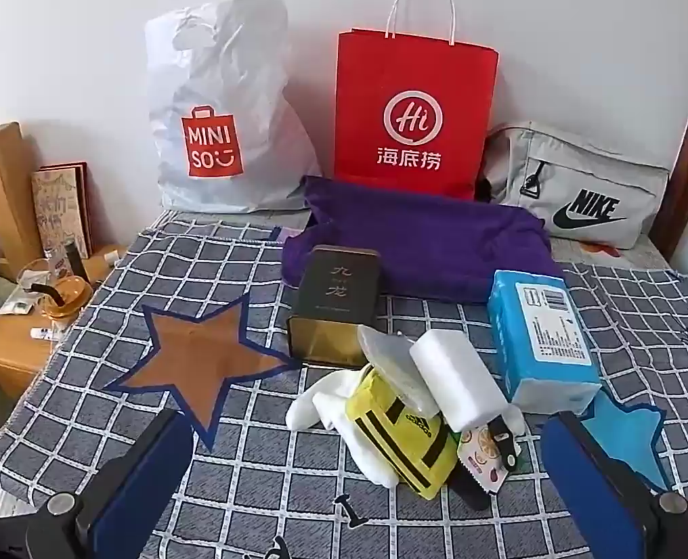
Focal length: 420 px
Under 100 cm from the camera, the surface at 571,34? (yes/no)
Yes.
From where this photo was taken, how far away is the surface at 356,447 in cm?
Approximately 30.4 cm.
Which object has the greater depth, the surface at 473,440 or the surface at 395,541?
The surface at 473,440.
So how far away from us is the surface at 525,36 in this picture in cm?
Approximately 57.5 cm.
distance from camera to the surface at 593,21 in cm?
Approximately 53.5 cm.
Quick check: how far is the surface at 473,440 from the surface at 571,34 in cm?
Approximately 68.4 cm.
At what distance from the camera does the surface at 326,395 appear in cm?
Approximately 34.8 cm.
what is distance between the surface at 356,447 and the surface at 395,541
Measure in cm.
Approximately 8.2 cm.
